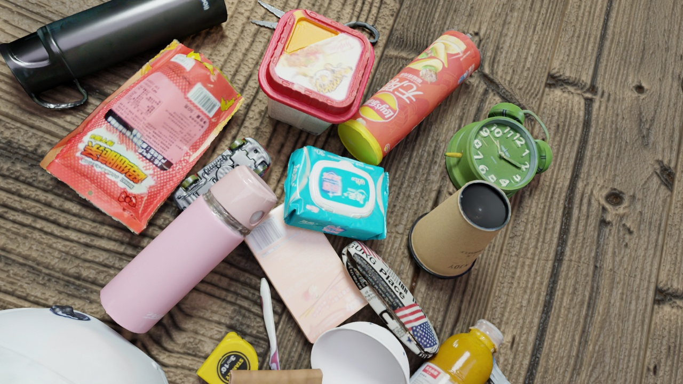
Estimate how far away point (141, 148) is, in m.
0.52
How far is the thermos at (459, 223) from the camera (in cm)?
58.6
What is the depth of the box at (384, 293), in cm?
58.4
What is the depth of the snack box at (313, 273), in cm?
58.3
